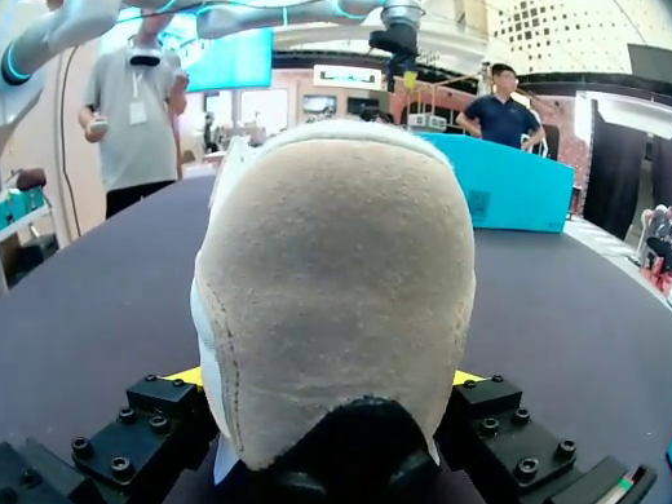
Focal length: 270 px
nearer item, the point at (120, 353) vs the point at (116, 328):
the point at (120, 353)
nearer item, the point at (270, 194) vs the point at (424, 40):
the point at (270, 194)
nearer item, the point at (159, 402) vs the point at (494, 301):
the point at (159, 402)
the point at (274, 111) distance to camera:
523 cm
